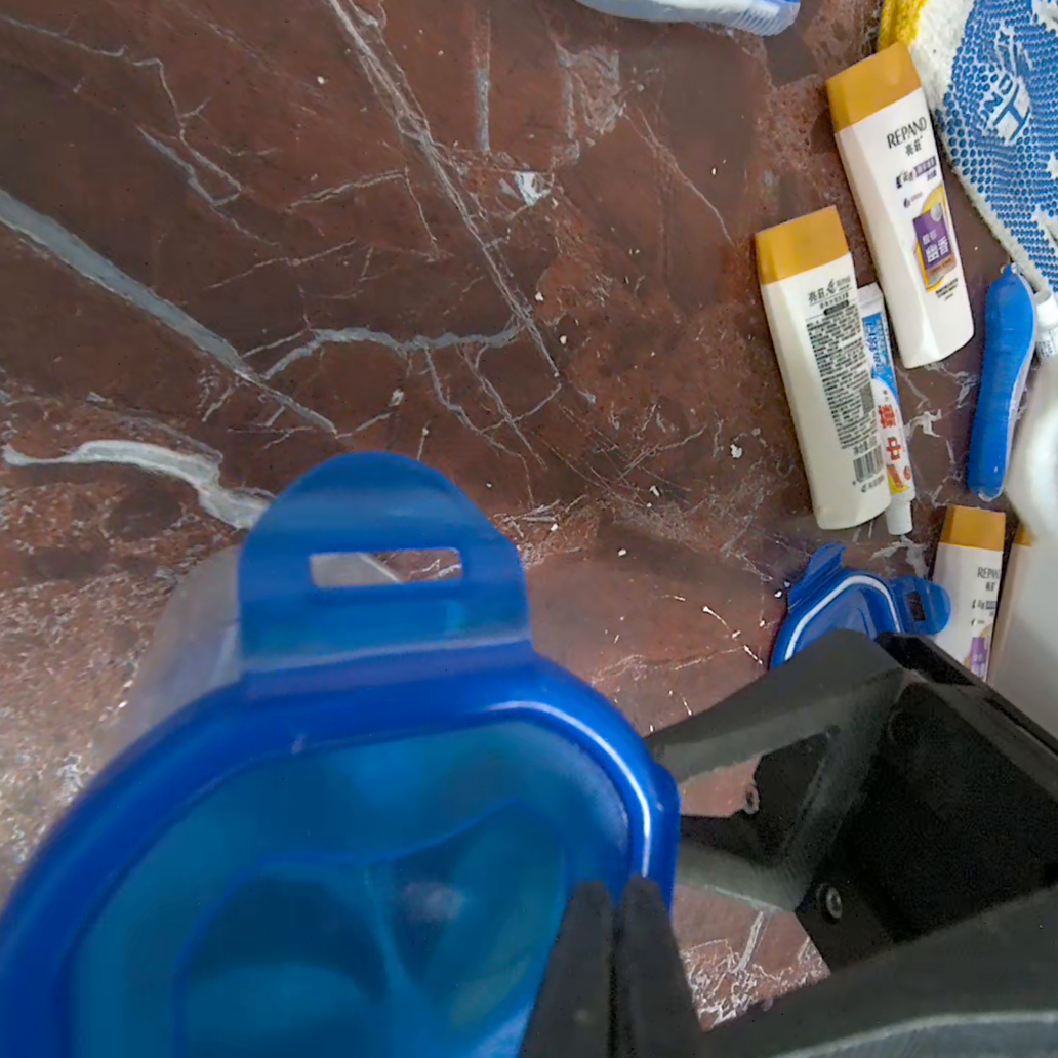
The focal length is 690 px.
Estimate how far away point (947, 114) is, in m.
0.313
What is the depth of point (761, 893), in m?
0.163
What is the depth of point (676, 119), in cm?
25.3
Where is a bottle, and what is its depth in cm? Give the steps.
Location: (805, 263)
Edge pixels: (782, 377), (870, 362)
Apparent size = √((870 − 782)² + (377 − 362)²) = 89 px
Physical size ≈ 3.6 cm
Depth = focal length × physical size ÷ apparent size = 690 × 3.6 ÷ 89 = 27.9 cm
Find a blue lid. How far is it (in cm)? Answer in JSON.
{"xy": [839, 597], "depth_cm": 31.5}
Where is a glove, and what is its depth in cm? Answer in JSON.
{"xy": [1038, 119], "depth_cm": 34.7}
